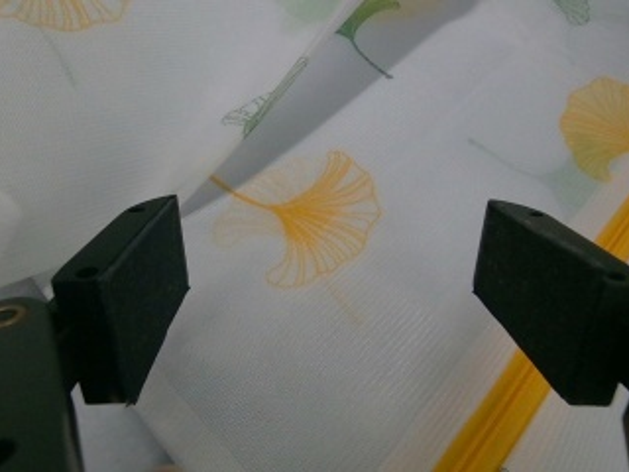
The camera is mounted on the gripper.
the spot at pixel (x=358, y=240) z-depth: 0.14 metres
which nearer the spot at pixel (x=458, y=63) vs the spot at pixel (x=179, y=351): the spot at pixel (x=179, y=351)
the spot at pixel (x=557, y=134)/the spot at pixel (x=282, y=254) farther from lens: the spot at pixel (x=557, y=134)
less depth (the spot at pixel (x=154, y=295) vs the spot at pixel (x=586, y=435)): the spot at pixel (x=154, y=295)
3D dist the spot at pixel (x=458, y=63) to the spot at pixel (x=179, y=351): 0.16 metres
